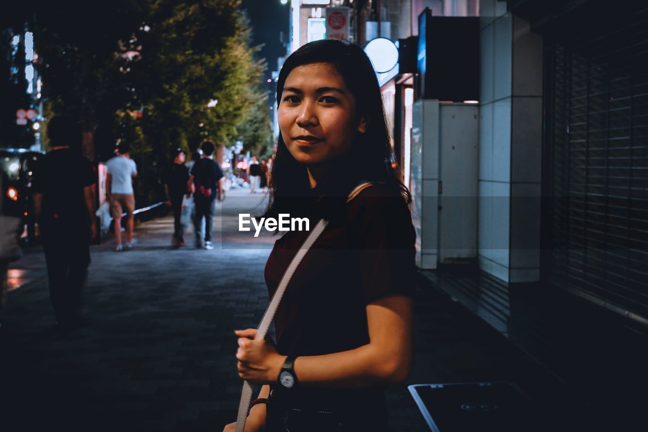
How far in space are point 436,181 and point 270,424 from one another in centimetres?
986

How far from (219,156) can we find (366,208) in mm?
48591

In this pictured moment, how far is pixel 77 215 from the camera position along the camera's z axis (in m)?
6.95

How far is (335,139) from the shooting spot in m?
1.62

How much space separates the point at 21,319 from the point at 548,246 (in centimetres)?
640

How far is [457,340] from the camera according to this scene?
22.1ft

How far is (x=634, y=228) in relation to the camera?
6.68 metres

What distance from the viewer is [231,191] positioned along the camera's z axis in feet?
155

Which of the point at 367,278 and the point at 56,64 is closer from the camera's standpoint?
the point at 367,278

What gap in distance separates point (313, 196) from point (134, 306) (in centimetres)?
692

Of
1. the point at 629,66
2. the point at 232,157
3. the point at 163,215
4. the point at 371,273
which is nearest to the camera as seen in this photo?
the point at 371,273

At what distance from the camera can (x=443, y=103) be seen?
1132 cm

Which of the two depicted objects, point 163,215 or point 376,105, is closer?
point 376,105

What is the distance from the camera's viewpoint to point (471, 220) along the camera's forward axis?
36.8 ft

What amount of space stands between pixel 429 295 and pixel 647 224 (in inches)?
128

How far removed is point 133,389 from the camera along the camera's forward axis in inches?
199

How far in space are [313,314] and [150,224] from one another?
788 inches

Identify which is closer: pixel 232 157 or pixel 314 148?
pixel 314 148

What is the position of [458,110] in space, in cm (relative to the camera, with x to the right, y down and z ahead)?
(218, -172, 1131)

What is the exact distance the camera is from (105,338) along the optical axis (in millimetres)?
6650

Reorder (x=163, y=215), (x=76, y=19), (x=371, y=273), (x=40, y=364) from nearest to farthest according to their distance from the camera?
1. (x=371, y=273)
2. (x=40, y=364)
3. (x=76, y=19)
4. (x=163, y=215)

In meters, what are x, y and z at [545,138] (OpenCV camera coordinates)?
(2.87, -1.00, 9.03)

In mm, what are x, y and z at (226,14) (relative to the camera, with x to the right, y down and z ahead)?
(-3813, -7879, 27276)
